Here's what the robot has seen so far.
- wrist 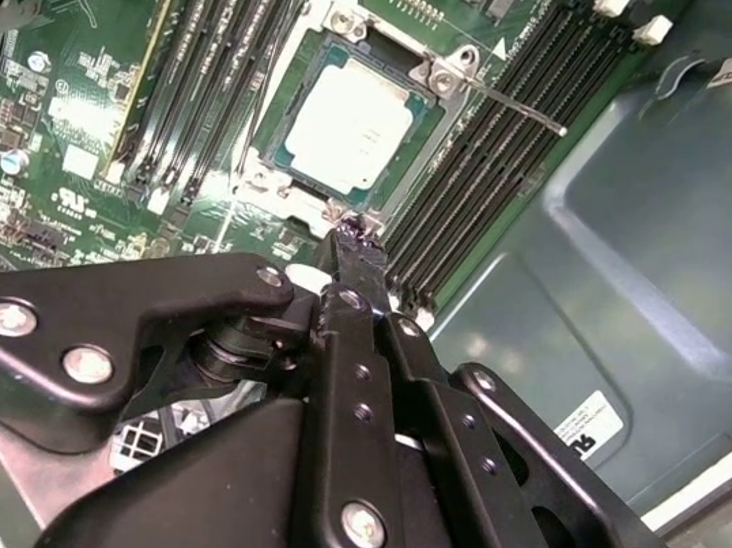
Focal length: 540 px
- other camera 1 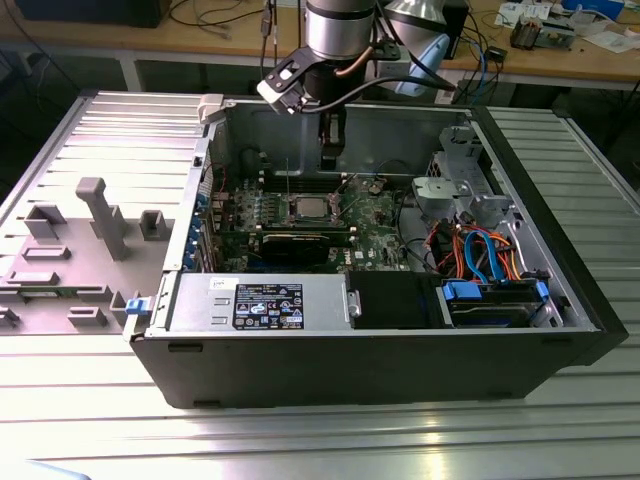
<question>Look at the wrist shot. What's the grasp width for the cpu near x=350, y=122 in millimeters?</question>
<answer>Approximately 42 millimetres</answer>
